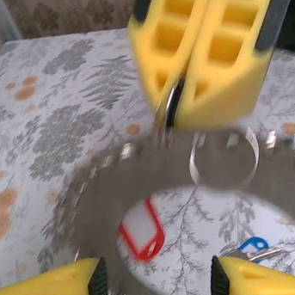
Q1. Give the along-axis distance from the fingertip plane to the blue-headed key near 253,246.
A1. 17.0 cm

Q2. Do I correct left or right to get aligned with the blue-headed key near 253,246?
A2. right

